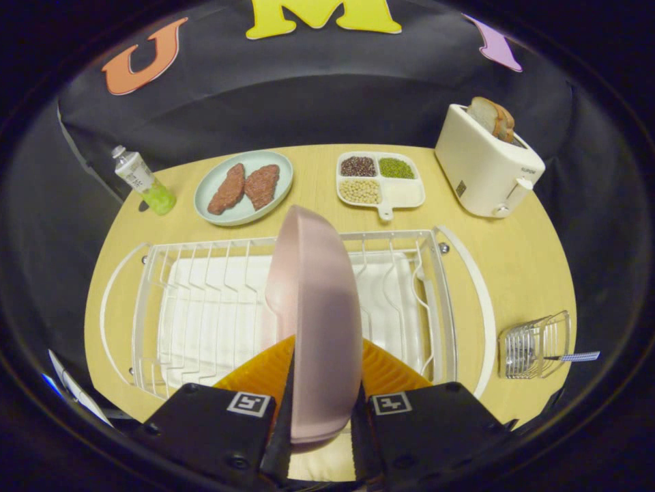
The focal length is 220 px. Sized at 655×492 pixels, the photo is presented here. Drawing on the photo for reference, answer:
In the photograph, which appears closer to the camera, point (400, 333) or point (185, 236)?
point (400, 333)

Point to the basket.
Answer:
[533,345]

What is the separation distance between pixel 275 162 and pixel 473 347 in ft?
1.860

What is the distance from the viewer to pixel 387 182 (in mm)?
399

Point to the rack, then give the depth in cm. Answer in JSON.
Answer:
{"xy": [243, 296], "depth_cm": 29.7}

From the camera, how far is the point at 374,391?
0.233 ft

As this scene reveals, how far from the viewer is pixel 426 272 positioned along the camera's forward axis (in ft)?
1.022

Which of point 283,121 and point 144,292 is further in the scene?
point 283,121

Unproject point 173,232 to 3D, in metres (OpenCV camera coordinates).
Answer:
(-0.329, -0.035, 0.387)

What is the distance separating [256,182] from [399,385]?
44.7 cm

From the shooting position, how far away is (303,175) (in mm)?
454

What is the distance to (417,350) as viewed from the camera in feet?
0.792

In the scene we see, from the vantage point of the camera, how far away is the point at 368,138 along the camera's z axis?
1.779 feet

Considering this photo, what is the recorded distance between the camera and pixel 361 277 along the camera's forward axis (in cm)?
30.5

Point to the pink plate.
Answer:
(318, 321)

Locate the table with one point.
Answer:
(523, 266)

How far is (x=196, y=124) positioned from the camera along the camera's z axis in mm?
438

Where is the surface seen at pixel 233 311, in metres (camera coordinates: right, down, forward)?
(-0.136, 0.107, 0.285)

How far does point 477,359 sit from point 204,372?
0.407 m

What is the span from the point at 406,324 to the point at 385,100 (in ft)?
1.870

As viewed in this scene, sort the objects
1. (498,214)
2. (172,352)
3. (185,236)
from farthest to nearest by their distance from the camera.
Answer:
(185,236) > (498,214) > (172,352)
